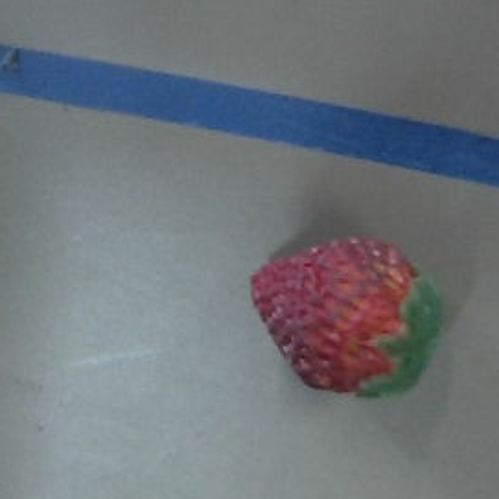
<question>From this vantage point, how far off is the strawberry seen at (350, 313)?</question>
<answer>158 millimeters.</answer>
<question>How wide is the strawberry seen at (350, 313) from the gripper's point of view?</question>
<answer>32 millimeters.</answer>
